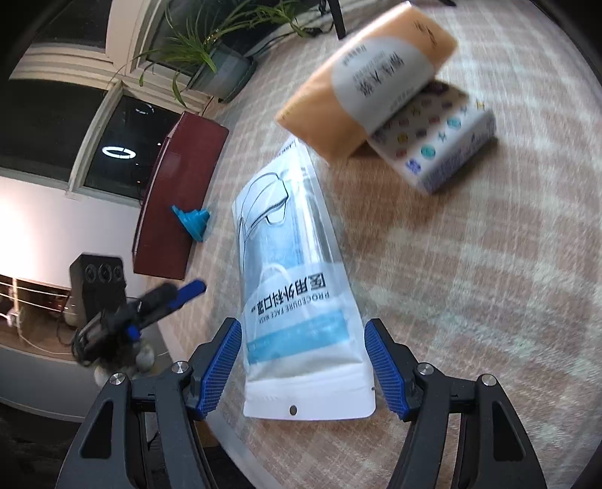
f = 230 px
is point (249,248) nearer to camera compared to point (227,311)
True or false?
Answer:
true
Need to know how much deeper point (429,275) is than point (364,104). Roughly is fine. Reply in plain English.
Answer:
My estimate is 3 cm.
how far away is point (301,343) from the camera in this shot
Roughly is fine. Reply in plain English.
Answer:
15 cm.
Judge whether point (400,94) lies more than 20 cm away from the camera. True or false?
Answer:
false
